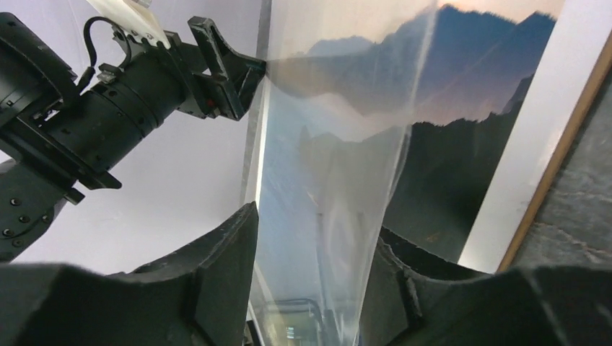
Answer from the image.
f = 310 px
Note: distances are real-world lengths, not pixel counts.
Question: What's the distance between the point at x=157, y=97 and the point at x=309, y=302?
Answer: 22.8 cm

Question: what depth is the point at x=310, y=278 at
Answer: 28.3 cm

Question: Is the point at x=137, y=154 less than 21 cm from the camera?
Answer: no

